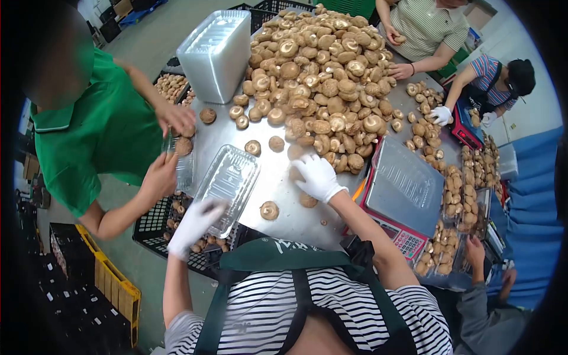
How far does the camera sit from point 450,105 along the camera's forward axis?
55.9 centimetres

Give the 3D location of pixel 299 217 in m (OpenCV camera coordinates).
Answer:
(0.020, 0.107, 0.499)

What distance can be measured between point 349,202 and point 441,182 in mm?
388

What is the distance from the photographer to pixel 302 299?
18.8 centimetres

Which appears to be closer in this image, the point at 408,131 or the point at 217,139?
the point at 217,139

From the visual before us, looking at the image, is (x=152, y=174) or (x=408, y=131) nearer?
(x=152, y=174)

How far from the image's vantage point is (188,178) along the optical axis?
47.3cm

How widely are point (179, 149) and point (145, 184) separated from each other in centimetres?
19.1

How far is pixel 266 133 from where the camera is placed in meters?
0.52

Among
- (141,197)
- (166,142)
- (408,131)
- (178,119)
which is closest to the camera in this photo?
(141,197)

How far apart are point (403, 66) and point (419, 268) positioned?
82.7 centimetres

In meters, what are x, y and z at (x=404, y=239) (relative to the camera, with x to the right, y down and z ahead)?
(0.337, 0.184, 0.452)

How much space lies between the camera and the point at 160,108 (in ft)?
1.19

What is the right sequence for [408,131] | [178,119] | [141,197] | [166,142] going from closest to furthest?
[141,197] → [178,119] → [166,142] → [408,131]

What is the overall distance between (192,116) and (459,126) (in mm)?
1103

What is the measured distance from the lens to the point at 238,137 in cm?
51.1

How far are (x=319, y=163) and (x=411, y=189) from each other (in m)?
0.28

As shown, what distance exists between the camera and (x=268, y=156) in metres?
0.52

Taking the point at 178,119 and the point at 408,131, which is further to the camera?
the point at 408,131

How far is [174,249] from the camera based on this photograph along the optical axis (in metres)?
0.27

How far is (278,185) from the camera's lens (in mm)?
510

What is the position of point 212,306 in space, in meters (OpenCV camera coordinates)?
(-0.108, 0.173, 0.183)

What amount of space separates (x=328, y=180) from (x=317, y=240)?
203 mm
